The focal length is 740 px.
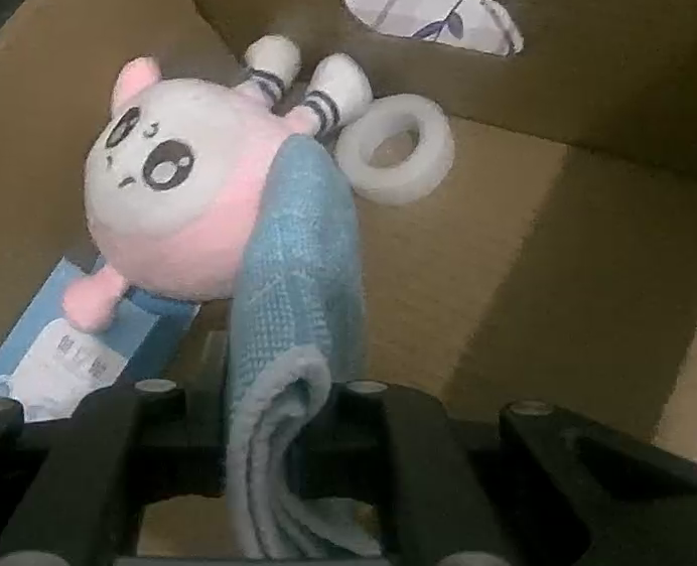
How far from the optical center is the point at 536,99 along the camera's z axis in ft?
0.980

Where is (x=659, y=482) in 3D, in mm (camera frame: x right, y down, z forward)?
(33, 22, 74)

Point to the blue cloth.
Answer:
(301, 263)

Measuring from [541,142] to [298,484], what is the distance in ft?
0.823

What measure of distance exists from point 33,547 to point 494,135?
0.294 metres

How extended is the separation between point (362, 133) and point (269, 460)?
0.252 meters

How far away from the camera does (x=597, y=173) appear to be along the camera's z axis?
29.9 cm

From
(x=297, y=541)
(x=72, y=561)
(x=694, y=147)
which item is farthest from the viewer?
(x=694, y=147)

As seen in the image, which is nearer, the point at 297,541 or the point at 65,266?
the point at 297,541

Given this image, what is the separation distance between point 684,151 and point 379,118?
13.3cm

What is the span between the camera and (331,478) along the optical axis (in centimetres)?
9.5

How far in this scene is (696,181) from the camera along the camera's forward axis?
0.282m

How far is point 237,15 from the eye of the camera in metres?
0.352

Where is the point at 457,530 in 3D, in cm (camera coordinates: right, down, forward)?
(1.0, 2.3, 6.7)

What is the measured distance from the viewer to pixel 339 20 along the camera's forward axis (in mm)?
322

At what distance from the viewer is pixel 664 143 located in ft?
0.909

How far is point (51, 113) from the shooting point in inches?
11.97

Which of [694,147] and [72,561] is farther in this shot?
[694,147]
